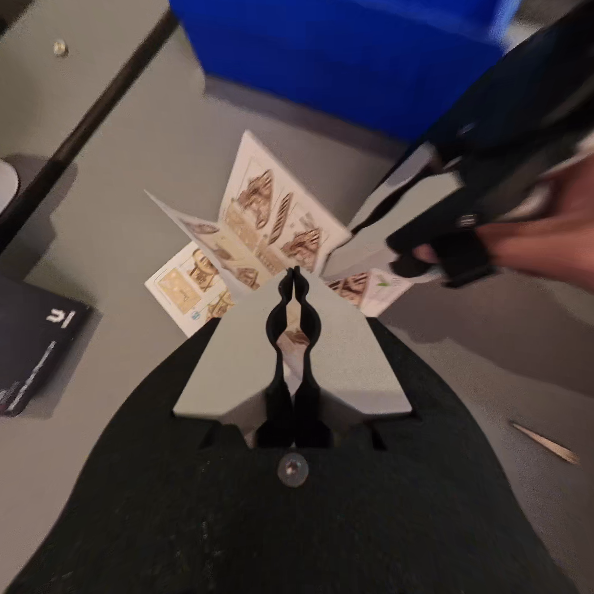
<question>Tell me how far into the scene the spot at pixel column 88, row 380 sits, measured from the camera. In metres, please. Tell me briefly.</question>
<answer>Around 0.215 meters.</answer>
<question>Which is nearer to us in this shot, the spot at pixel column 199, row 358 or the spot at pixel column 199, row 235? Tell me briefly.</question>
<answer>the spot at pixel column 199, row 358</answer>
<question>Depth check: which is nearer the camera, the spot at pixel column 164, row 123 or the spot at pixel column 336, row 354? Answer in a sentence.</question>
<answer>I'd say the spot at pixel column 336, row 354.</answer>
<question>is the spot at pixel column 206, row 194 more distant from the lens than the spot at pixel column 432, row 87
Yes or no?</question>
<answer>Yes</answer>
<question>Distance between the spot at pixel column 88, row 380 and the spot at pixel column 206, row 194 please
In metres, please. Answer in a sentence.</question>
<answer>They're about 0.200 meters apart.</answer>
